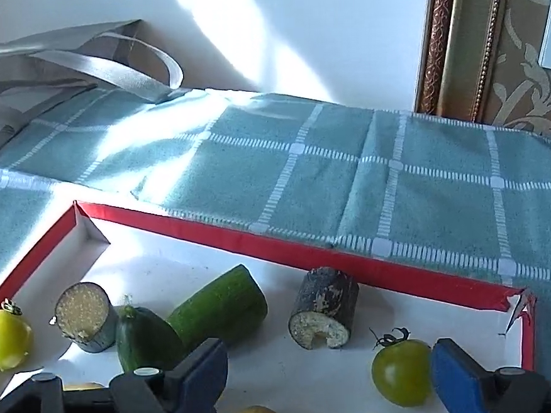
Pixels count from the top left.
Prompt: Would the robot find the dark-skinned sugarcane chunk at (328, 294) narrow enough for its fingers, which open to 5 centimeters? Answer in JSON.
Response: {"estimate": true}

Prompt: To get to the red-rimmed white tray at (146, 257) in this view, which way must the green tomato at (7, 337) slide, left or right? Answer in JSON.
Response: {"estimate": "right"}

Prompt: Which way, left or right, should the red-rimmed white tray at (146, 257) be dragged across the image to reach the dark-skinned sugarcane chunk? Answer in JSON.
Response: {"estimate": "right"}

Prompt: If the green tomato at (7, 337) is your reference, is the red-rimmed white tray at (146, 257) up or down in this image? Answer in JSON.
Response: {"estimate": "up"}

